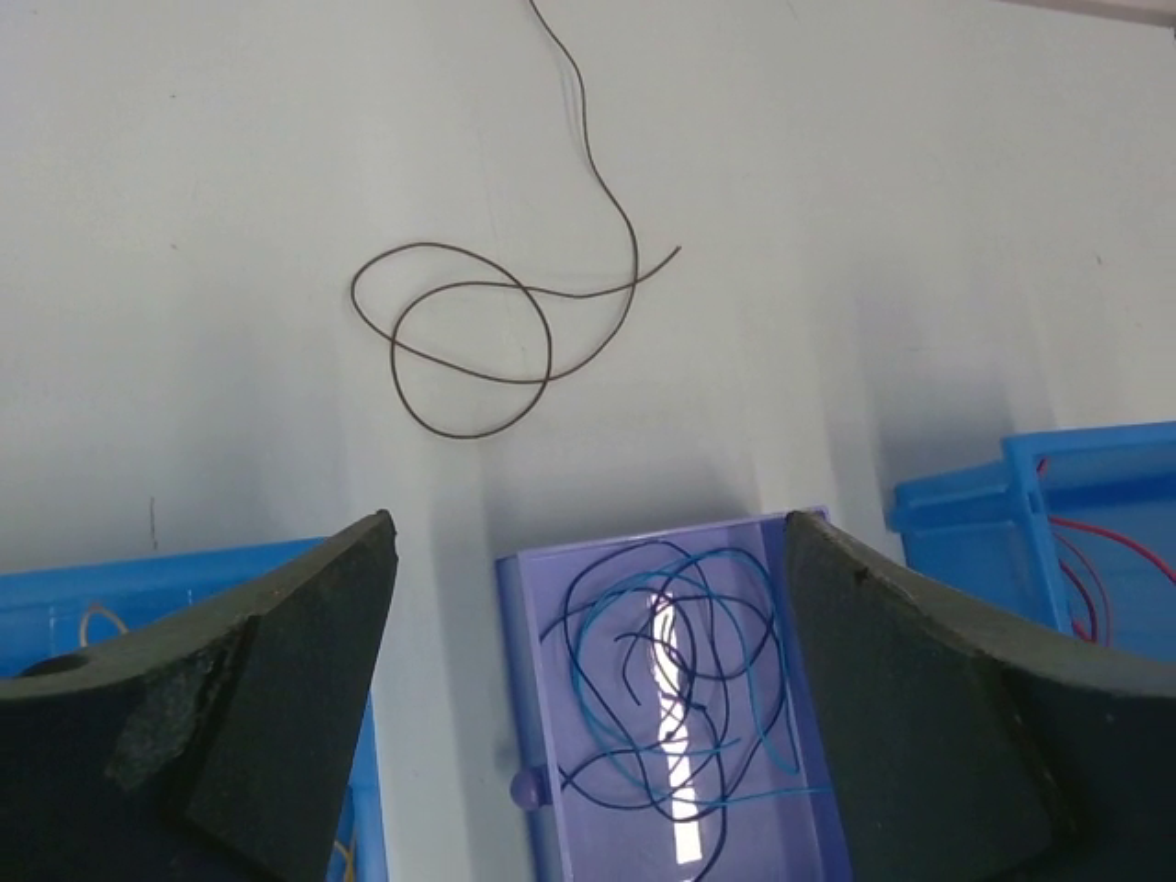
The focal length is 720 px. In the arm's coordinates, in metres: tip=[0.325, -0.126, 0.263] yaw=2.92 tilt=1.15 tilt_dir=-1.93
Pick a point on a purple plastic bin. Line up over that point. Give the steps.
Purple plastic bin: pixel (781, 836)
Going straight down, the gripper lands at: (459, 589)
Offset right in the image ≈ 0.187 m
Offset up in the image ≈ -0.136 m
Image right, in the arm's axes = (cos(yaw), sin(yaw)) = (cos(2.92), sin(2.92)) = (-0.976, 0.220)
Image up, in the arm's axes = (-sin(yaw), cos(yaw)) = (-0.220, -0.976)
Move = offset right · image right + offset up · image up = 0.187 · (-0.976, 0.220) + (-0.136) · (-0.220, -0.976) = (-0.153, 0.174) m
New position = tip + move = (0.325, -0.126) + (-0.153, 0.174) = (0.172, 0.048) m
Distance to move = √((-0.153)² + 0.174²) = 0.232 m
Already lined up (within 0.02 m)? 0.232 ≥ 0.02, so no
